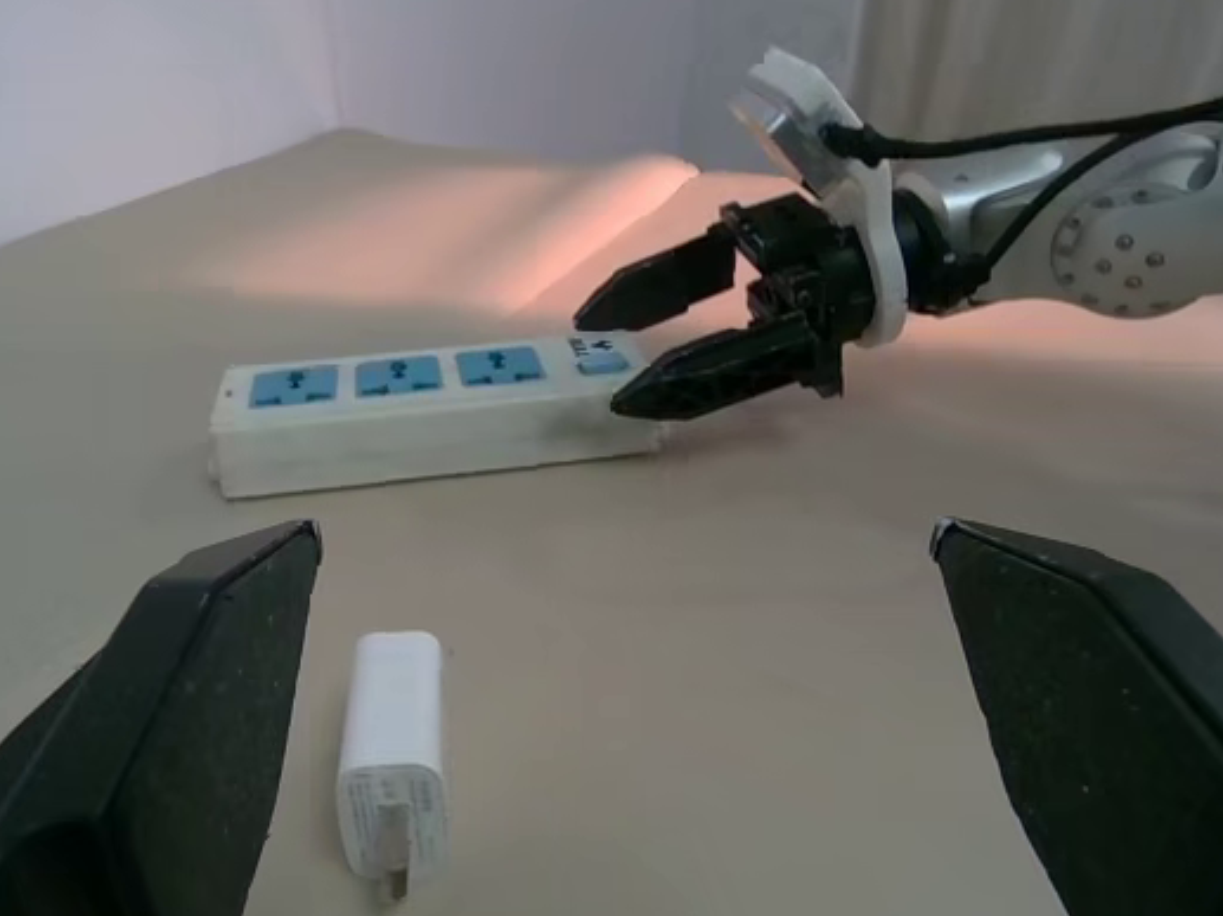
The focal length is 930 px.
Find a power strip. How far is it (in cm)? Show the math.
Pixel: (339, 422)
Opposite edges: (212, 435), (612, 393)
Size in pixels = sqrt((612 - 212)^2 + (435 - 393)^2) = 402 px
Actual size ≈ 15.7 cm
Depth = focal length * actual size / size in pixels = 930 * 15.7 / 402 = 36.3 cm
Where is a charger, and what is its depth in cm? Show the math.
Pixel: (391, 789)
Opposite edges: (391, 633), (391, 898)
Size in pixels = 898 - 633 = 265 px
Actual size ≈ 6.4 cm
Depth = focal length * actual size / size in pixels = 930 * 6.4 / 265 = 22.5 cm
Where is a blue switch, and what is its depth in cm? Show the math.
Pixel: (303, 384)
Opposite edges: (252, 390), (337, 381)
Size in pixels = sqrt((337 - 252)^2 + (390 - 381)^2) = 85 px
Actual size ≈ 3.5 cm
Depth = focal length * actual size / size in pixels = 930 * 3.5 / 85 = 38.3 cm
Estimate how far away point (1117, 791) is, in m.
0.071
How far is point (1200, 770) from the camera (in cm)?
6.2
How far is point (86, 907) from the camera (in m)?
0.060
